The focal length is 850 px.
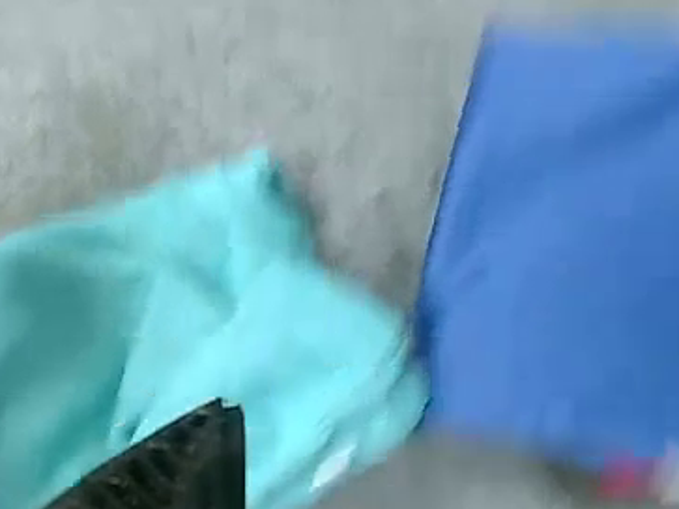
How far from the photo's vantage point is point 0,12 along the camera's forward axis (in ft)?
1.152

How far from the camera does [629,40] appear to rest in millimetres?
290

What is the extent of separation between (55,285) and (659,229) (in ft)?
0.680

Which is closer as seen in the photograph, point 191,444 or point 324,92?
point 191,444

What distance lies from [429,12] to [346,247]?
0.328ft

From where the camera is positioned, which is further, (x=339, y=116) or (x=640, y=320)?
(x=339, y=116)

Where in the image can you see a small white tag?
(674, 472)

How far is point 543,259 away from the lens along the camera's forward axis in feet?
0.929

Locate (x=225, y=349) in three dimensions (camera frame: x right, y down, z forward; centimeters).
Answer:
(-4.1, 3.4, 29.8)

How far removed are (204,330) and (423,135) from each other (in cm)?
11.3

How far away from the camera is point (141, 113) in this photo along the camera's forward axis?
341 millimetres

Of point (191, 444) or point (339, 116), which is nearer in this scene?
point (191, 444)

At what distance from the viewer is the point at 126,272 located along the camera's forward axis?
1.027 ft

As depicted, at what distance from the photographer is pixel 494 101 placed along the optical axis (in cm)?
29.7

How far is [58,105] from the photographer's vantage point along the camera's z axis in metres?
0.343

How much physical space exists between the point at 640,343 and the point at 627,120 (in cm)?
7.2

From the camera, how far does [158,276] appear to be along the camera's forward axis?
31.4 cm

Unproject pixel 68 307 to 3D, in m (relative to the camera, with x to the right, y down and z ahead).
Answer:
(-0.099, 0.019, 0.305)
